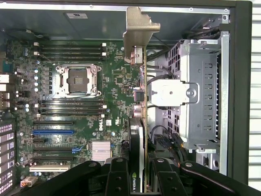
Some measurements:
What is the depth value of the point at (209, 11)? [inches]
Maybe 8.9 in.
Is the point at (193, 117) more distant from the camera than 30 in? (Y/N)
N
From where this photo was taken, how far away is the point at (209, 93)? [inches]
The camera is 11.5 in from the point at (209, 93).
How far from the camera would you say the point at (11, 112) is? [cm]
It's roughly 35.8 cm from the lens.
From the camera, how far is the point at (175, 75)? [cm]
That's 31.6 cm.
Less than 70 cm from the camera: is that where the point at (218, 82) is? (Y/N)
Y
